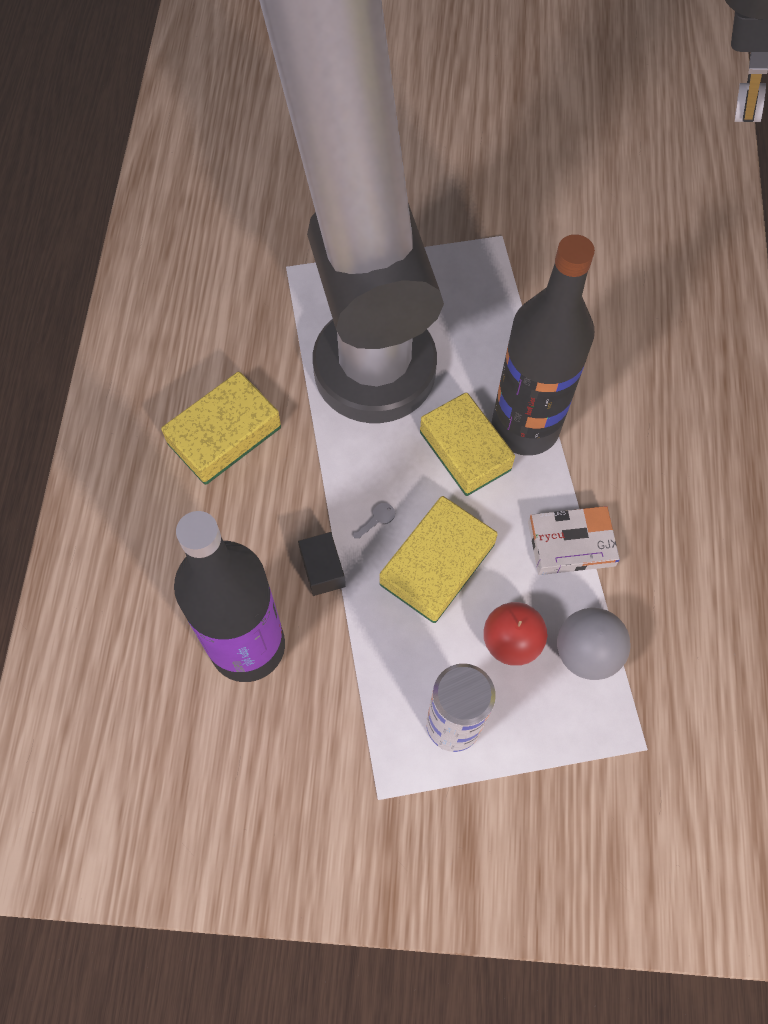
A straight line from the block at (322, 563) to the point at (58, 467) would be 31.6 cm long.
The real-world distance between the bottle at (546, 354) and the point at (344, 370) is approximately 25.7 cm.
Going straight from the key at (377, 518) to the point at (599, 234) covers 46.1 cm.
